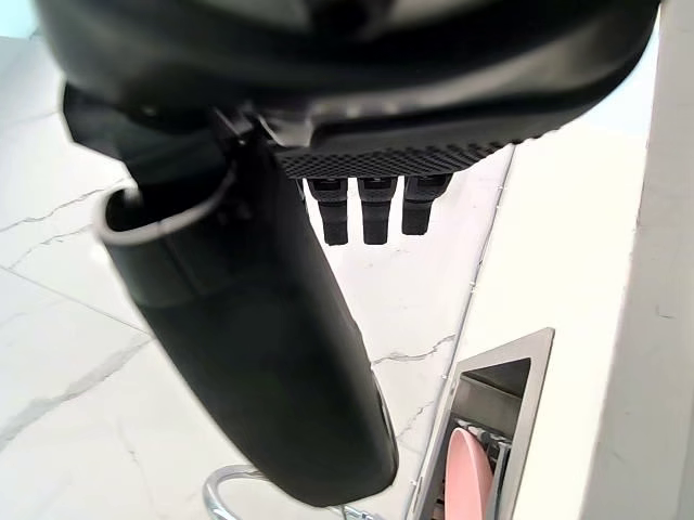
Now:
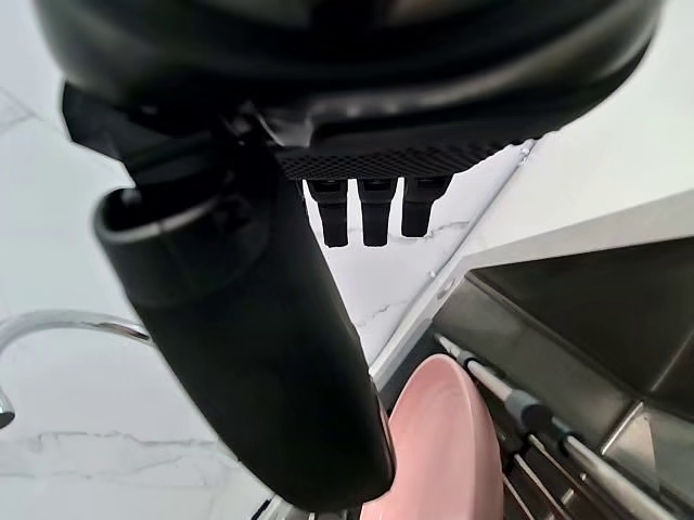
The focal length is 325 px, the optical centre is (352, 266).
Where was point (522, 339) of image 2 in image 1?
[498, 407]
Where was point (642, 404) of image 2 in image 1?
hidden
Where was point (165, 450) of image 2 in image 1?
out of view
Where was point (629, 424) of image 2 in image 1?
hidden
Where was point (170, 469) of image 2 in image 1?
out of view
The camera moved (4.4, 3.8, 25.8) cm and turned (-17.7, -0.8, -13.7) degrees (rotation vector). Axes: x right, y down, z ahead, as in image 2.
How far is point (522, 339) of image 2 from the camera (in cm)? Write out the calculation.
In image 1: (498, 407)
Lens distortion: small
Without the rotation = (498, 407) rotated by (17.7, 0.8, 13.7) degrees = (467, 328)
Disparity in x = 467 - 522 = -55 px
Pixels from centre = 467 - 352 = 115 px
Depth = (focal length · move right - pixels from centre · move ahead) / disparity = (325 · 4.4 - 115 · 25.8) / (-55) = (1430 - 2967) / (-55) = -1537 / (-55) = 27.9 cm
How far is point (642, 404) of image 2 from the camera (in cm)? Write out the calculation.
In image 1: hidden, so can't triangulate
Depth ≈ 26.8 cm
